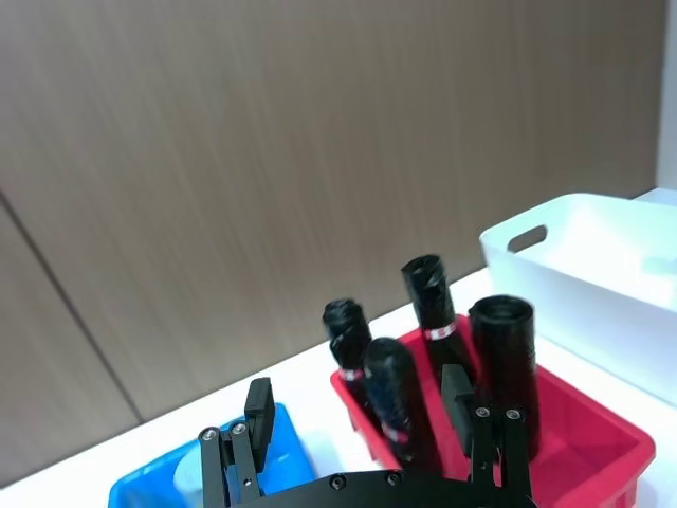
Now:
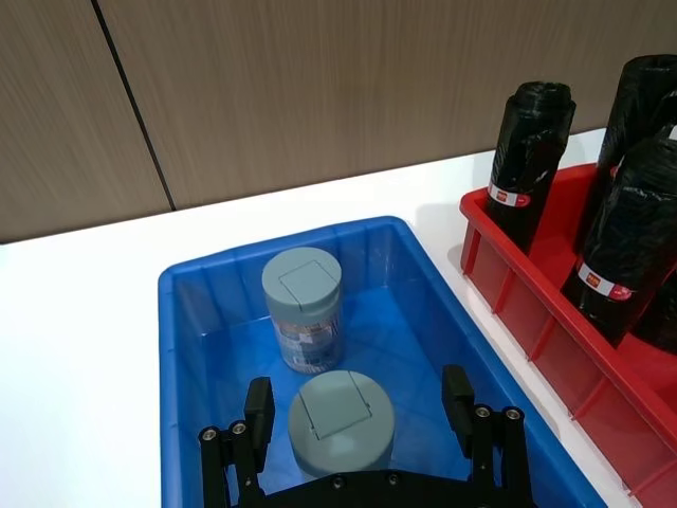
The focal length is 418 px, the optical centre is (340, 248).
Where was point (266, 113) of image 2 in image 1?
[199, 337]
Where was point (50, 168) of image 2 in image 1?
[44, 415]
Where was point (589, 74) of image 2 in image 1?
[442, 244]
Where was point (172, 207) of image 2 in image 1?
[141, 422]
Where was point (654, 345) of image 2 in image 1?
hidden
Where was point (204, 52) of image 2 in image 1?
[147, 310]
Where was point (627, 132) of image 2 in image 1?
[419, 310]
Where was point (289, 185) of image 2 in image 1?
[231, 382]
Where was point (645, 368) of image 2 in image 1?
hidden
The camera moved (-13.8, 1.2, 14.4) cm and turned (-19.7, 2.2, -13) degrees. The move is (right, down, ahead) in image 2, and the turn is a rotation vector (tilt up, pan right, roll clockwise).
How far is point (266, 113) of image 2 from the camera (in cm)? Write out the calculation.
In image 1: (199, 337)
Lens distortion: small
Without the rotation = (199, 337) rotated by (19.7, -2.2, 13) degrees = (181, 157)
Disparity in x = 181 - 266 = -85 px
Pixels from centre = 181 - 340 = -159 px
Depth = (focal length · move right - pixels from centre · move ahead) / disparity = (418 · (-13.8) - (-159) · 14.4) / (-85) = (-5768.4 - (-2289.6)) / (-85) = -3478.8 / (-85) = 40.9 cm
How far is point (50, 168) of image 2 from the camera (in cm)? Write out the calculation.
In image 1: (44, 415)
Lens distortion: small
Without the rotation = (44, 415) rotated by (19.7, -2.2, 13) degrees = (20, 197)
Disparity in x = 20 - 50 = -30 px
Pixels from centre = 20 - 340 = -320 px
Depth = (focal length · move right - pixels from centre · move ahead) / disparity = (418 · (-13.8) - (-320) · 14.4) / (-30) = (-5768.4 - (-4608)) / (-30) = -1160.4 / (-30) = 38.7 cm
